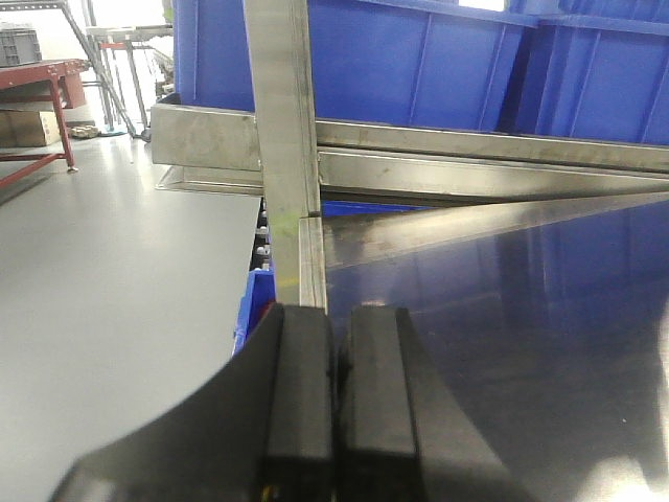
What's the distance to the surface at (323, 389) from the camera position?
About 8.6 cm.
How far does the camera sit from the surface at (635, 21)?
60.6 cm from the camera.
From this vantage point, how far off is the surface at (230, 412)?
About 7.7 cm.
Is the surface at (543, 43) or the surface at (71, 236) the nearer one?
The surface at (543, 43) sits closer.
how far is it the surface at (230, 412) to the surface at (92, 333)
The distance is about 164.9 cm.
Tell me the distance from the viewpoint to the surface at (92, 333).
156.0 cm.
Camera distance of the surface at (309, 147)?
About 56.8 cm from the camera.
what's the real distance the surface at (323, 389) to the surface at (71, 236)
~243.0 cm
